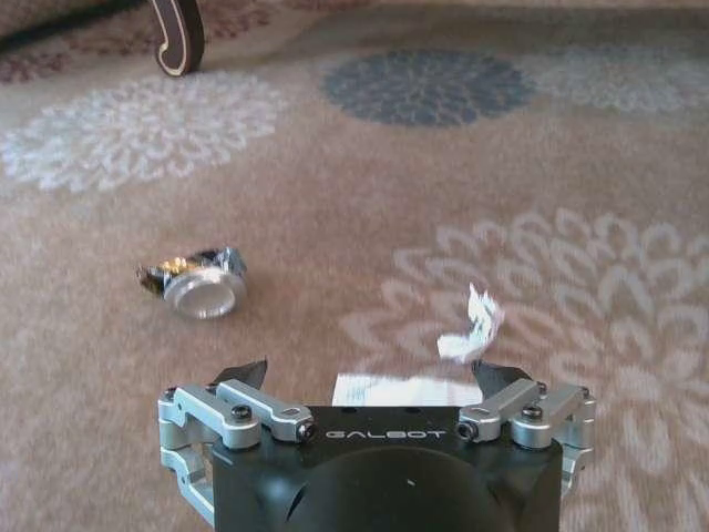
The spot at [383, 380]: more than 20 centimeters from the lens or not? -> yes
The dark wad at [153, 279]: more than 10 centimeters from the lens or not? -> yes
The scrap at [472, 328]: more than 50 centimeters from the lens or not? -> no
